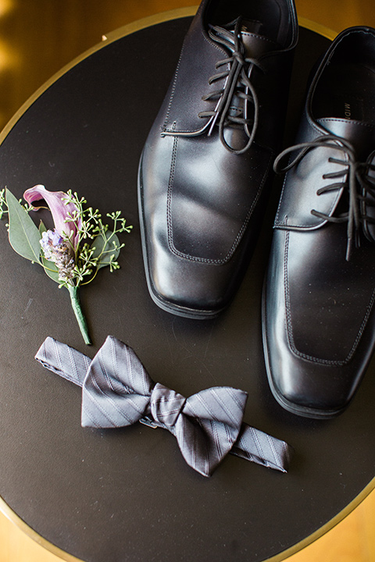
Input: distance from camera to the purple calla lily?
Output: 49.9 centimetres
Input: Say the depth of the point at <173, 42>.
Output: 57.2 centimetres
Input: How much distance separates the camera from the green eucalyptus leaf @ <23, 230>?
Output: 49.1 centimetres
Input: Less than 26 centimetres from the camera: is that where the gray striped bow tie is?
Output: Nope
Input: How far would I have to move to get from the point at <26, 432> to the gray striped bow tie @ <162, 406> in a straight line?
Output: 10.0 centimetres
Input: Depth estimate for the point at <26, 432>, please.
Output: 45.9 centimetres
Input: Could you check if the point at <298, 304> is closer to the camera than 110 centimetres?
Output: Yep
